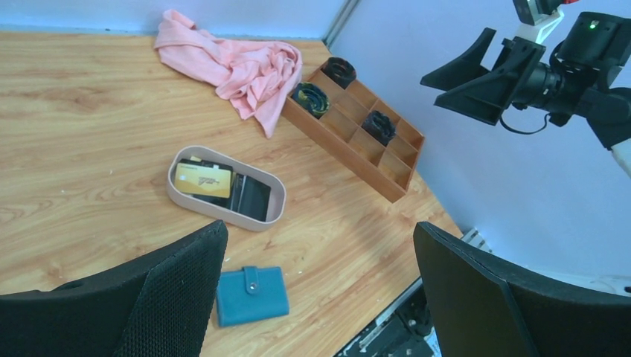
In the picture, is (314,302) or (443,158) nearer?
(314,302)

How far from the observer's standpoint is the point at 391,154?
0.778 m

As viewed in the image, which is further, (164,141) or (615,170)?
(615,170)

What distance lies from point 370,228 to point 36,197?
1.823 feet

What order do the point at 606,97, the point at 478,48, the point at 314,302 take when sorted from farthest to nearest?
the point at 314,302 > the point at 478,48 > the point at 606,97

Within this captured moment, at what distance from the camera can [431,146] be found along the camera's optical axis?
35.60 inches

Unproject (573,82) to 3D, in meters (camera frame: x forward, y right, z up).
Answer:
(0.403, 0.320, 0.126)

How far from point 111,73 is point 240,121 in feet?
0.783

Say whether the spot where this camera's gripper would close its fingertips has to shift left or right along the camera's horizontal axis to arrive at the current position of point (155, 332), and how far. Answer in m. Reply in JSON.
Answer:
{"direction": "left", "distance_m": 0.043}

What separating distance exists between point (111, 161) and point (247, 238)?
24.0cm

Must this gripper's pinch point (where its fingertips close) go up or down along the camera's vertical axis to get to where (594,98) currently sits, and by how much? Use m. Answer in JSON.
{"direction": "up", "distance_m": 0.119}

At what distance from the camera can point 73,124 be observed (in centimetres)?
48.8

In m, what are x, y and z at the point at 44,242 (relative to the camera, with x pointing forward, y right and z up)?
(0.397, -0.347, -0.076)

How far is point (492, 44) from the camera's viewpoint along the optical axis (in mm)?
726

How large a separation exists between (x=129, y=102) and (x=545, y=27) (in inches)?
25.11

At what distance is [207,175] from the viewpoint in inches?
20.91

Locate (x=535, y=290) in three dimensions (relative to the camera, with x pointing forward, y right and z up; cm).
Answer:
(6.6, 4.5, -2.3)

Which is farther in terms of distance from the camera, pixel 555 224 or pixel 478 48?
pixel 555 224

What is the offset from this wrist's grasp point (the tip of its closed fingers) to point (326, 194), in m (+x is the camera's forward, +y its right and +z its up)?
(0.527, 0.011, -0.008)

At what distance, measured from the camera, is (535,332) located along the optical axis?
63 mm

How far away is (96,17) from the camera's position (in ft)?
1.966

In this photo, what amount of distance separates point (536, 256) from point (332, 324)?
0.578 metres

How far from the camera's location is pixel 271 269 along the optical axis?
20.00 inches

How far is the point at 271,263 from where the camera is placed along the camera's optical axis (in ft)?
1.754

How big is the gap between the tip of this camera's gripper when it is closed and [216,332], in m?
0.377

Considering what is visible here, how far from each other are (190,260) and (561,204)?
0.857 m

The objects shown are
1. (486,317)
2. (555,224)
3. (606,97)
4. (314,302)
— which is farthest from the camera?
(555,224)
